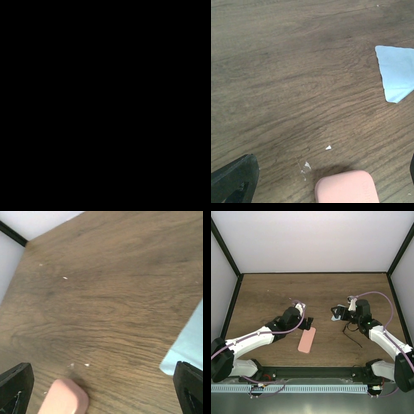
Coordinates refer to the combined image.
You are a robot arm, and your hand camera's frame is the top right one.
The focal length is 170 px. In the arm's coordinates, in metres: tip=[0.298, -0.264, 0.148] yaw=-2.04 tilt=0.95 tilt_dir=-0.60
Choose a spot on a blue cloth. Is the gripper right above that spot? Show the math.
Blue cloth: pixel (406, 72)
Spot straight below the gripper: (318, 179)
Error right in the picture ≈ 0.166 m
Error up in the picture ≈ 0.190 m
Picture right, in the arm's axes = (cos(yaw), sin(yaw)) = (cos(-2.04), sin(-2.04)) = (-0.452, -0.892)
Picture up, in the arm's axes = (-sin(yaw), cos(yaw)) = (0.892, -0.452)
Move = error right × picture right + error up × picture up = 0.166 × (-0.452, -0.892) + 0.190 × (0.892, -0.452) = (0.094, -0.234) m
Goal = tip + move = (0.298, -0.264) + (0.094, -0.234) = (0.392, -0.498) m
Length of the move = √(0.094² + (-0.234)²) = 0.252 m
Lined up (within 0.02 m)? 0.252 ≥ 0.02, so no
